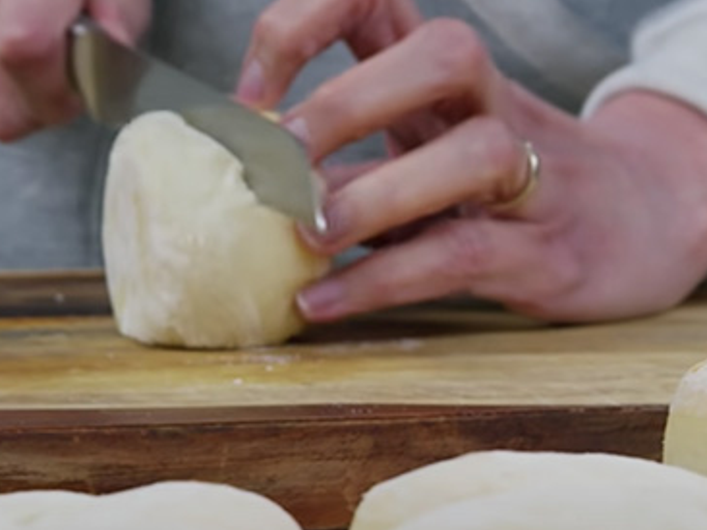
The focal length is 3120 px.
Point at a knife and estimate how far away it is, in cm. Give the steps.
Pixel: (201, 109)
Edge pixels: (68, 41), (321, 194)
Size in the image = √((321 - 68)² + (194 - 41)²) = 296 px
True size ≈ 11.5 cm
Depth = focal length · true size / size in the image = 3120 · 11.5 / 296 = 121.2 cm
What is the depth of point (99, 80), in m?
1.257
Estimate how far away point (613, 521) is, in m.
0.741
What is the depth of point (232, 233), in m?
1.188
